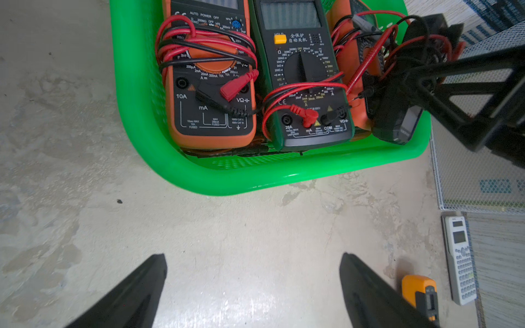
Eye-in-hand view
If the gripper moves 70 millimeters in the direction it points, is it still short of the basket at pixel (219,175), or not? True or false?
false
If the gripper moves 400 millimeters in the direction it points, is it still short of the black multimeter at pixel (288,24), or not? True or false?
false
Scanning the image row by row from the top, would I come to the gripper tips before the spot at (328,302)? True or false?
true
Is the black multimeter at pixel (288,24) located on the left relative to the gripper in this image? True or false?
false
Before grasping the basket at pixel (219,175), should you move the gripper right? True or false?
false
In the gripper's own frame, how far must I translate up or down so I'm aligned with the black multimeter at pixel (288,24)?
up 119 millimeters
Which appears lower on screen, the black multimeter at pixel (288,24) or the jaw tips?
the jaw tips
